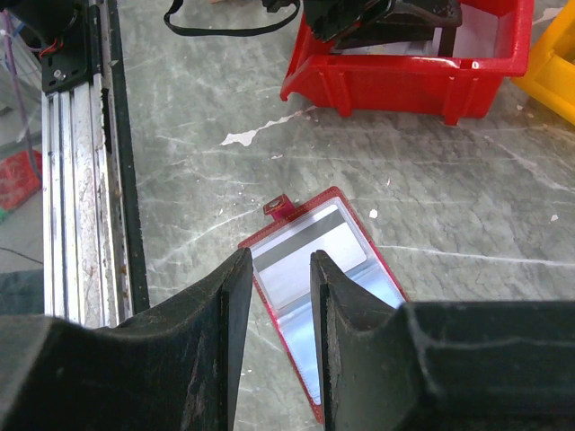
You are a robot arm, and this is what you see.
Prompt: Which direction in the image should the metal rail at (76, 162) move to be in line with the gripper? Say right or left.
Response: Right.

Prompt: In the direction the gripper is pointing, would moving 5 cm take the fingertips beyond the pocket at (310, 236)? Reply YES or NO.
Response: NO.

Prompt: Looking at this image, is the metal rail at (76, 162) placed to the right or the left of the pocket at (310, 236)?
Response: Left.

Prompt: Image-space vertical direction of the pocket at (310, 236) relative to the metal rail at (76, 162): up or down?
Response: Down.

